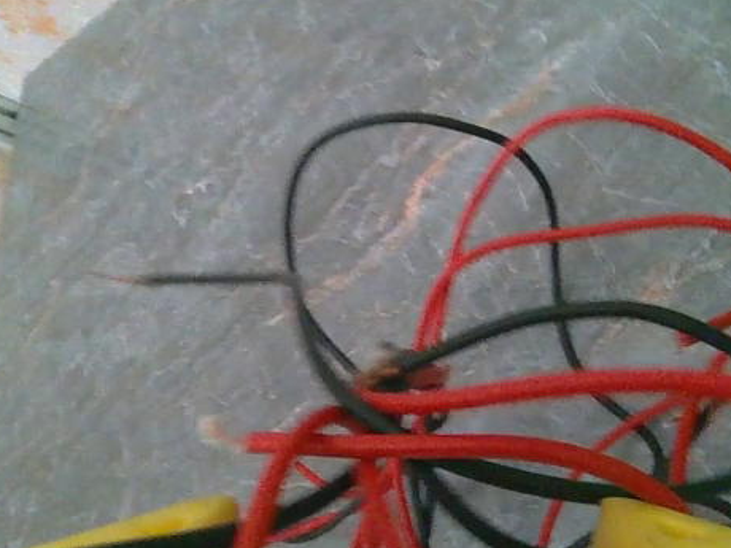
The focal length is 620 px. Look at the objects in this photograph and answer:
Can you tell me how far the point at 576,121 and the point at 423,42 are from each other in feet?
0.318

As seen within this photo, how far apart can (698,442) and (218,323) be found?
0.244 m

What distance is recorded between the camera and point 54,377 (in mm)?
446

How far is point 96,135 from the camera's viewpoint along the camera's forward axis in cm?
49.7

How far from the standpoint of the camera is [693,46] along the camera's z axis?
209 millimetres

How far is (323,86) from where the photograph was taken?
0.334 meters

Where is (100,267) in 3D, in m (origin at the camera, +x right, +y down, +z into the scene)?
(-0.180, -0.004, 0.440)

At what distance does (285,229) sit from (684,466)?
21.3 cm

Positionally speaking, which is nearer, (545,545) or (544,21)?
(545,545)

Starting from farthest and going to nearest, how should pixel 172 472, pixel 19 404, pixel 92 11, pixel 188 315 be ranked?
pixel 92 11
pixel 19 404
pixel 188 315
pixel 172 472

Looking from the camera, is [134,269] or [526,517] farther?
[134,269]

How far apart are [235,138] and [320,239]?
0.350 feet

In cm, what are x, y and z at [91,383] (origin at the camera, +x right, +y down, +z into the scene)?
(-17.6, 7.1, 41.2)

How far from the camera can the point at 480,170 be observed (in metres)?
0.254

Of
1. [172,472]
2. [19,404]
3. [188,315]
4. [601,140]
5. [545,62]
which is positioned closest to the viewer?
[601,140]

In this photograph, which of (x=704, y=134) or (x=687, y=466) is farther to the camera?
(x=704, y=134)

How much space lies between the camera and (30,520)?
420 millimetres

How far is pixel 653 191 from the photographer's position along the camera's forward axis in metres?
0.205

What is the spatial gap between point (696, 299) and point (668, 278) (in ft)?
0.037

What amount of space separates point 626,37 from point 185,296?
0.266 m

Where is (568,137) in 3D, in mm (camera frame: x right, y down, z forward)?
(77, -52, 232)

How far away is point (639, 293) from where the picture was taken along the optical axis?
20.0 cm

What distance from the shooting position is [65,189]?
51.0cm
